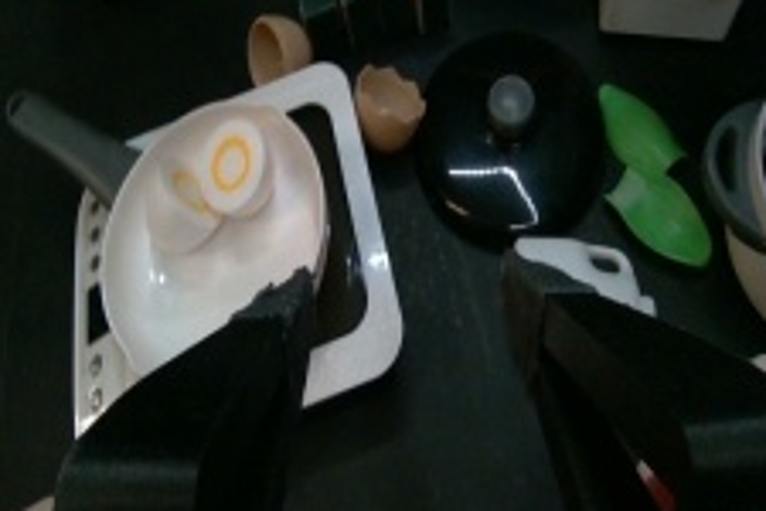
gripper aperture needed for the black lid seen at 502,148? Looks like 10.5 centimetres.
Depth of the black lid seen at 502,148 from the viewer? 29.9 centimetres or so.
